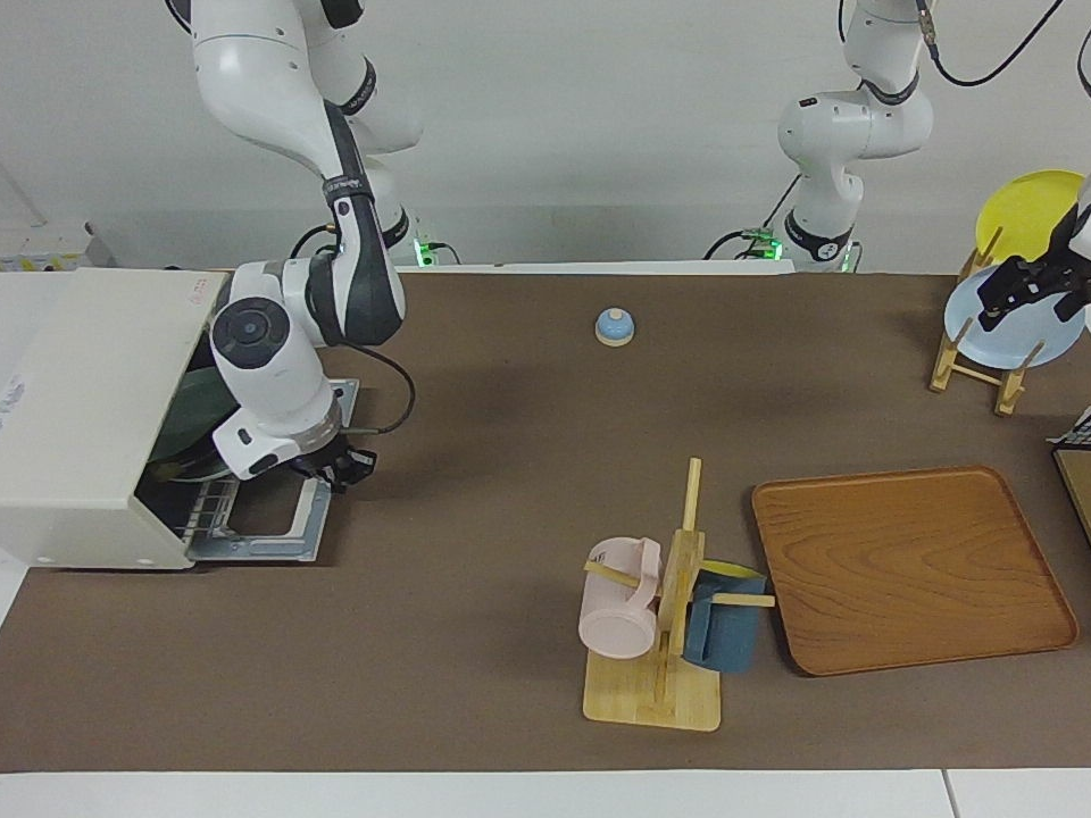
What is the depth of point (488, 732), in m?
0.805
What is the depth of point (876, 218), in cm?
195.5
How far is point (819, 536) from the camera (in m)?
0.947
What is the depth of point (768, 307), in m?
1.207
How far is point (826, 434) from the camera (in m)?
1.050
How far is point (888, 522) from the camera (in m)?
0.964
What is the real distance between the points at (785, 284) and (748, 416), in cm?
30.2
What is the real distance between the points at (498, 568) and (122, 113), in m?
1.482
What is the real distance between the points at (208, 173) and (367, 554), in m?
1.321
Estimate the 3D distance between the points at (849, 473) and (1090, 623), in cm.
34.0
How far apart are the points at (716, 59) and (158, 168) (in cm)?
138.4
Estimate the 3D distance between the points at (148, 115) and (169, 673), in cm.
136.9
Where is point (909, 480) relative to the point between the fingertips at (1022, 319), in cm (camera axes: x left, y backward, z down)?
2.3, -22.5, 20.0
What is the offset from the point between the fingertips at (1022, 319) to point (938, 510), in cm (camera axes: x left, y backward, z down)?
-0.7, -20.3, 24.1
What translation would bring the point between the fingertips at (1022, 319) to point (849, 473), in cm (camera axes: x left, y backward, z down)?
10.7, -23.0, 19.1
